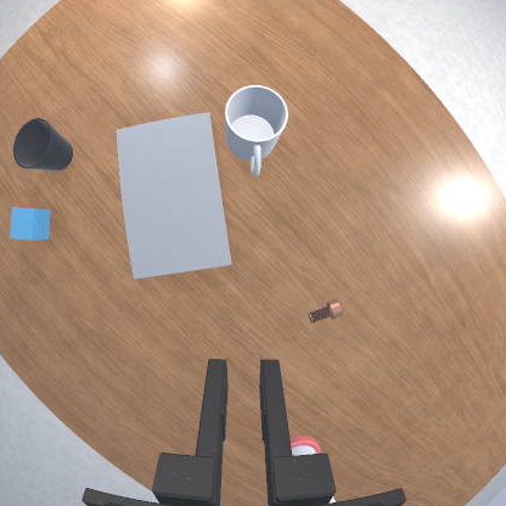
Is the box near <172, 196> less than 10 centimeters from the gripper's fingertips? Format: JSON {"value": false}
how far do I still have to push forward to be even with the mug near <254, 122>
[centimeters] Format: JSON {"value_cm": 41.2}
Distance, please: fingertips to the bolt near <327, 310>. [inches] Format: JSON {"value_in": 14.7}
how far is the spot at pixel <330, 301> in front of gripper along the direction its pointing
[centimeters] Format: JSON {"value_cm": 33.1}
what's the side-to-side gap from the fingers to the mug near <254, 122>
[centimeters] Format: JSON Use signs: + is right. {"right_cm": 1.8}
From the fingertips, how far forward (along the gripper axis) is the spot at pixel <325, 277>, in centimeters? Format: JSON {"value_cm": 34.3}
